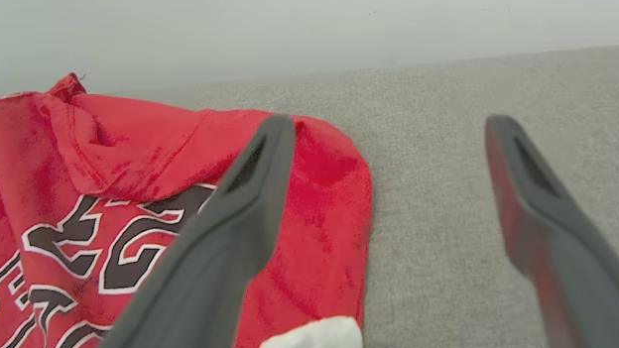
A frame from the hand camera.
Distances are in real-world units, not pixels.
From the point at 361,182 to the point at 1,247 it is 0.22 m.
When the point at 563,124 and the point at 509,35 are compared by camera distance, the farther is the point at 509,35.
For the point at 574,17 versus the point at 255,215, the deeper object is the point at 574,17.
